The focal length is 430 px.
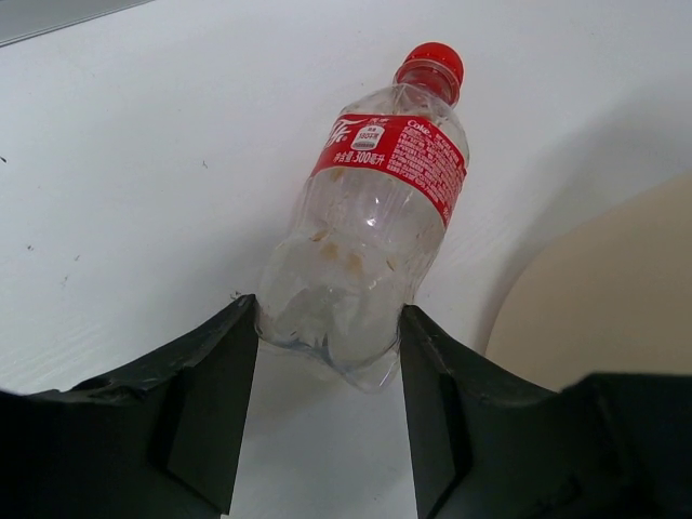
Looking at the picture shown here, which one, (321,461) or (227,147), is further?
(227,147)

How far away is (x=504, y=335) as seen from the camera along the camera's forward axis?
0.659 feet

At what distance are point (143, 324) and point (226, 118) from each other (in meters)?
0.10

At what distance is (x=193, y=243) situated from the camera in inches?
6.97

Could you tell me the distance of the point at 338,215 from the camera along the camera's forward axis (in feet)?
0.47

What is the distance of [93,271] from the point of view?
164mm

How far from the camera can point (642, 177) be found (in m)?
0.27

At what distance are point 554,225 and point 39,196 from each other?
24.9 cm

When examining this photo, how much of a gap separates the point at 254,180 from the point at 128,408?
144 mm

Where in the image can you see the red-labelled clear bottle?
(368,231)

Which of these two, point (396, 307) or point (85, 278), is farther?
point (85, 278)

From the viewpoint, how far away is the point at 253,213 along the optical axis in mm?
188

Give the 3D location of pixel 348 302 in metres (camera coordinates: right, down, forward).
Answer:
(0.001, 0.012, 0.131)

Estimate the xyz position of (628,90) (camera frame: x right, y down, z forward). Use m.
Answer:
(0.193, -0.118, 0.287)

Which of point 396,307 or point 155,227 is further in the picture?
point 155,227

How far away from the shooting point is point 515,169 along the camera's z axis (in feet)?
0.79

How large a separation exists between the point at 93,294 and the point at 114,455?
0.12m

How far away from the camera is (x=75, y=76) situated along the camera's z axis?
0.18 m
